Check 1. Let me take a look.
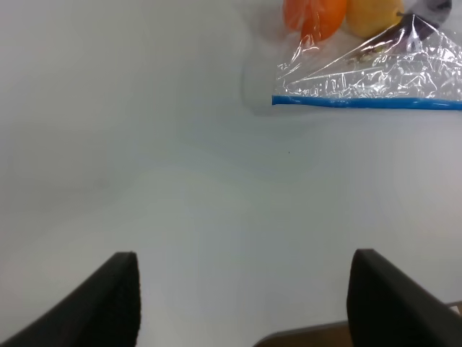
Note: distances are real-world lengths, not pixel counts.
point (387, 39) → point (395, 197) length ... 22.0 cm.
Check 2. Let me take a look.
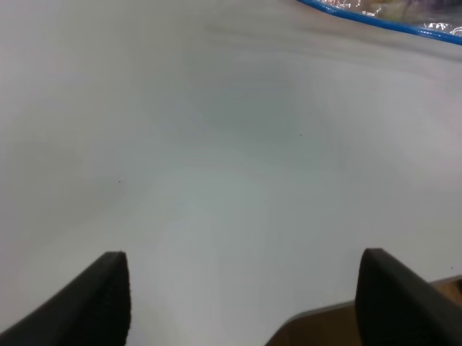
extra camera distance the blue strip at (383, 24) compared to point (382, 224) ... 9.8 cm.
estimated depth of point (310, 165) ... 45.5 cm.
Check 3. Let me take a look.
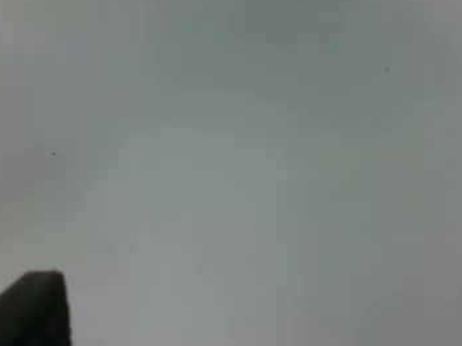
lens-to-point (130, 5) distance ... 49.0 cm.
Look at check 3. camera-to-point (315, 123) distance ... 44.7 cm.
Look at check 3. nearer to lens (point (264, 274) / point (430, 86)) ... Point (264, 274).
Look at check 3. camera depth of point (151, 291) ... 39.3 cm.
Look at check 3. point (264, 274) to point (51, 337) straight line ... 28.8 cm.
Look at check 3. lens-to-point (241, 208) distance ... 41.7 cm.
